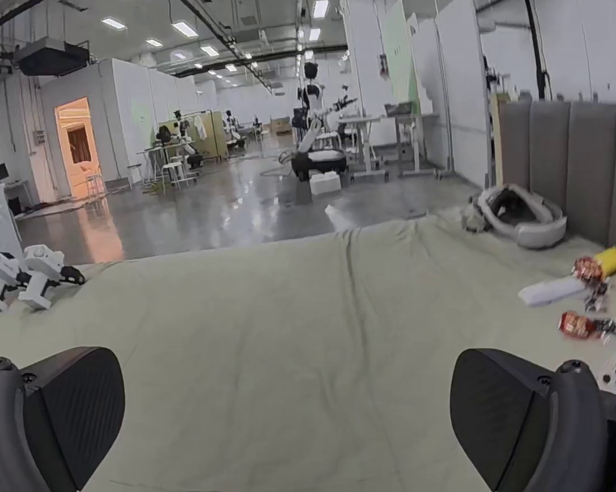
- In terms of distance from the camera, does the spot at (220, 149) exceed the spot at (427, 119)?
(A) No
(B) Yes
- B
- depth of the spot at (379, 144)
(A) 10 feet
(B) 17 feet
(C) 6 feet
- B
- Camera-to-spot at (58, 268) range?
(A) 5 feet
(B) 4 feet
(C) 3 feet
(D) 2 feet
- C
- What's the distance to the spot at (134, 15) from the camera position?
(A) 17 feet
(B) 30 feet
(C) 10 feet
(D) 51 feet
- A
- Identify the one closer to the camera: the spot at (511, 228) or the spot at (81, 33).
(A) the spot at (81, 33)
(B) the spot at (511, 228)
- B
